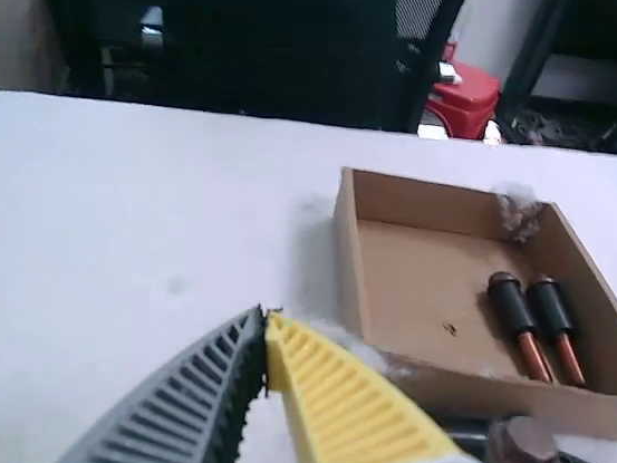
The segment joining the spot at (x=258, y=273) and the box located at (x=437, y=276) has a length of 0.13 m.
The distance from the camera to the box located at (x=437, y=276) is 0.35 m.
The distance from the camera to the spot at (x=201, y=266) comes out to 0.30 m.
